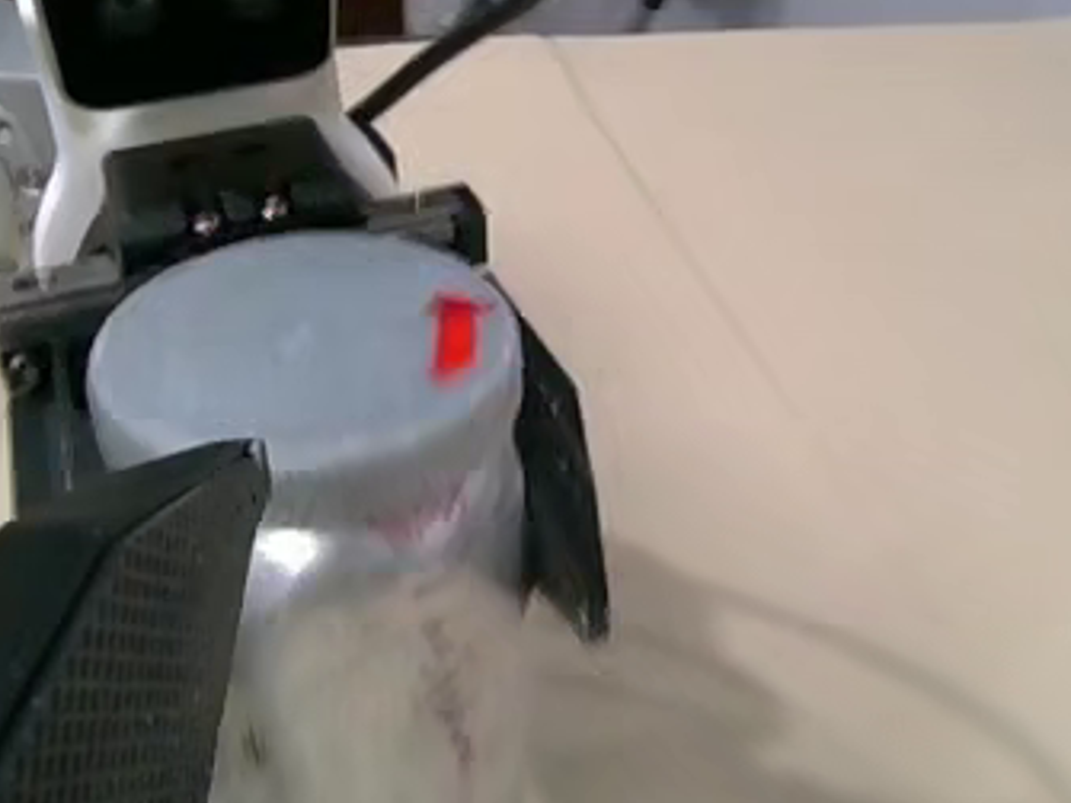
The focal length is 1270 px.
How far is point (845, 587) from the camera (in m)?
0.397
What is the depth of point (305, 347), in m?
0.135
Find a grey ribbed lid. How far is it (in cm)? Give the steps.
Pixel: (308, 343)
Opposite edges: (87, 377), (519, 377)
Span in the image = 519 − 87 = 432 px
Physical span ≈ 4.5 cm
Depth = focal length × physical span / span in the image = 1270 × 4.5 / 432 = 13.2 cm
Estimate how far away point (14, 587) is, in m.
0.071
